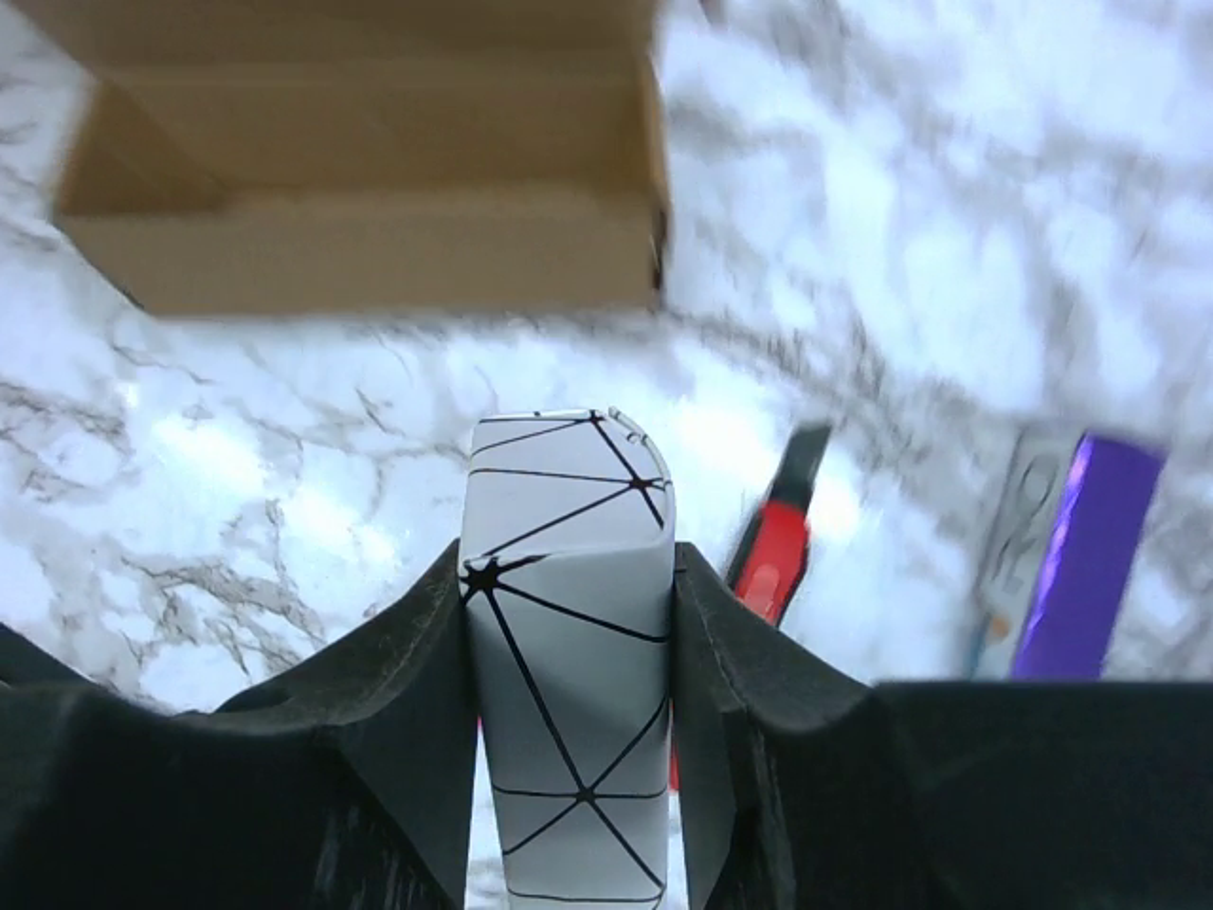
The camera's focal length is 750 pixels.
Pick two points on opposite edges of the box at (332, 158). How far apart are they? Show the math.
Actual span ≈ 22.3 cm
Opposite edges: (69, 158), (662, 158)
Apparent span = 662 - 69 = 593 px
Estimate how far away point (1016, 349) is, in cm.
36.8
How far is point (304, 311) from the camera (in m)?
0.320
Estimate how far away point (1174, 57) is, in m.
0.364
